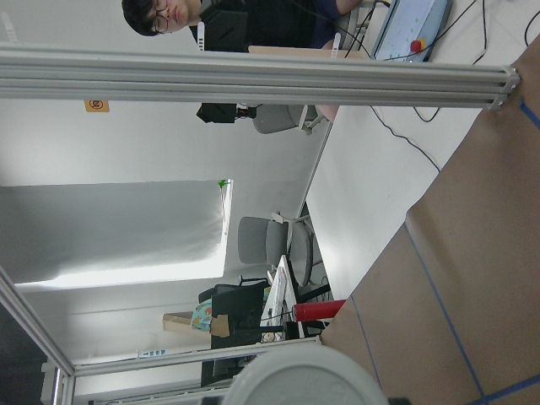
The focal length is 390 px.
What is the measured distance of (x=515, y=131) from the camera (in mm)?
630

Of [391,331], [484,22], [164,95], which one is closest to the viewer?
[164,95]

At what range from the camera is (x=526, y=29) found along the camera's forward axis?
713mm

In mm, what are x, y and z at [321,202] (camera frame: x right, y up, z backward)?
(228, -4, -1777)

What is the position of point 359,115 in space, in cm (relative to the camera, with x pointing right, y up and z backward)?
(31.3, 30.4, -137.6)

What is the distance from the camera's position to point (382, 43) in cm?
115.1

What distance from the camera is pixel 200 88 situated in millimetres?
525

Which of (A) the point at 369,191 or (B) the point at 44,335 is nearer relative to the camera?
(B) the point at 44,335

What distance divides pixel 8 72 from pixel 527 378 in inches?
34.13

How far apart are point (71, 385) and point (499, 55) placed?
1.56m

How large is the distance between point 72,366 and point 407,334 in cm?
110.6

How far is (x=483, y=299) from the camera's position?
718 millimetres

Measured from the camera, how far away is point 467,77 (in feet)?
1.93

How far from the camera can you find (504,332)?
2.205ft

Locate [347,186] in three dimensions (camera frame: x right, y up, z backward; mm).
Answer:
(293, 59, -1502)

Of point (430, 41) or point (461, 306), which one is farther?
point (430, 41)

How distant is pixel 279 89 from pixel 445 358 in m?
0.67

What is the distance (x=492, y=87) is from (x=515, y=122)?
7.3cm

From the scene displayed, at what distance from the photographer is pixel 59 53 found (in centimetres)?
46.4

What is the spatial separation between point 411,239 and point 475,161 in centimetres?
26.9

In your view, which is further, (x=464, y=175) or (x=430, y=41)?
(x=430, y=41)

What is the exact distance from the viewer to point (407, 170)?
110.8 centimetres

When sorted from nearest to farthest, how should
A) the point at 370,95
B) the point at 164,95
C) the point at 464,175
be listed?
the point at 164,95
the point at 370,95
the point at 464,175
